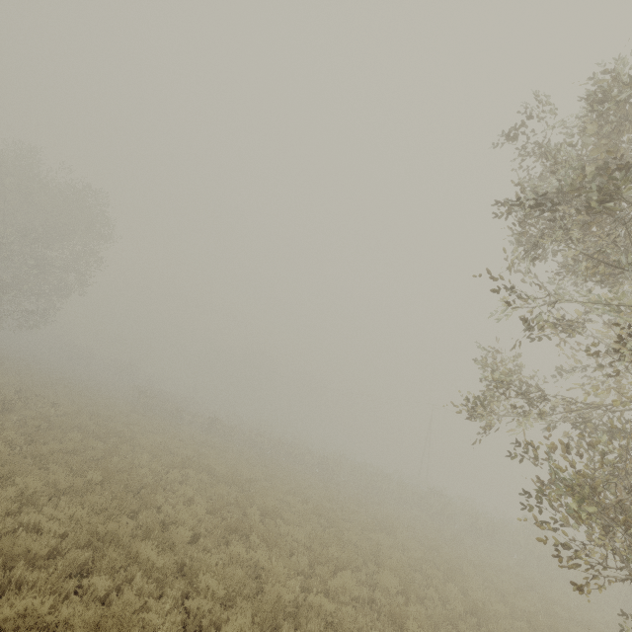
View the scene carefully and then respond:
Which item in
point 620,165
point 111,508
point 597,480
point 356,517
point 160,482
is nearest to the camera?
point 620,165

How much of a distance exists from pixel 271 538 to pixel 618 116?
12045 mm

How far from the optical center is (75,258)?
2970 cm

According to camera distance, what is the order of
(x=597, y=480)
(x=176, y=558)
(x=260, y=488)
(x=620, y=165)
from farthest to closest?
(x=260, y=488), (x=176, y=558), (x=597, y=480), (x=620, y=165)

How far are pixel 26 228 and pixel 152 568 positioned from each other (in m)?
27.2

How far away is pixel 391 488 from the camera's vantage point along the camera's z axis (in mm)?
27219

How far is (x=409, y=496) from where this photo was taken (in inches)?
1014

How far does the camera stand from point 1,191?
1017 inches

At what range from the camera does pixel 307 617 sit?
6500 mm

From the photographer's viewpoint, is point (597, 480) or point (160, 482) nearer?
point (597, 480)

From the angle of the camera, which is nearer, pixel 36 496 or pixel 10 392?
pixel 36 496

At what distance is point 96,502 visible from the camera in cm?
787

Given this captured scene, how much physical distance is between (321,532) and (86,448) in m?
9.18

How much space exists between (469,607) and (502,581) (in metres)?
6.77

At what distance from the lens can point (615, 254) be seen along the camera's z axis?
4.76m

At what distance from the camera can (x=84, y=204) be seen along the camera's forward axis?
93.9ft

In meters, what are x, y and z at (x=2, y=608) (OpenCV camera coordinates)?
(-3.91, 3.65, 3.94)

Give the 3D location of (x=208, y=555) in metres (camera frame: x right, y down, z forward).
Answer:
(-2.39, 5.34, 7.05)

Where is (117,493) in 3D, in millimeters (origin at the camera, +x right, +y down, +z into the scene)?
(-5652, 5035, 8977)

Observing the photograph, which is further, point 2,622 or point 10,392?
point 10,392

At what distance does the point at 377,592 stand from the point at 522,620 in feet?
20.1

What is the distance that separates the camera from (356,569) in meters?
10.0
